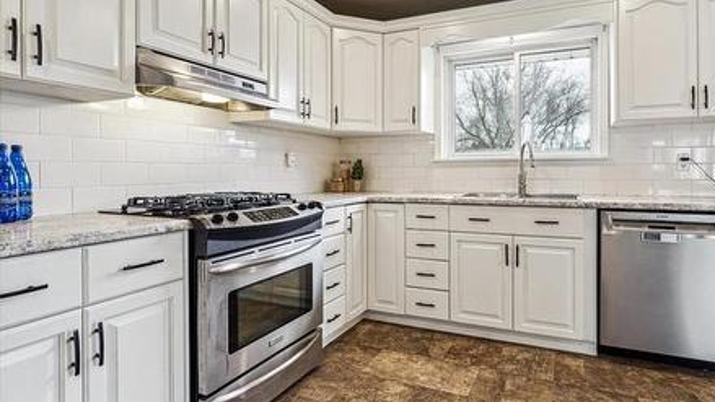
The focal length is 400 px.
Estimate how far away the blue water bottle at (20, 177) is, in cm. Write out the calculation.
Edges: (17, 144), (28, 220)
Real size: about 29.2 cm
Size in the image = sqrt((28 - 17)^2 + (220 - 144)^2) = 77 px
Depth = focal length * real size / size in the image = 400 * 29.2 / 77 = 151.7 cm
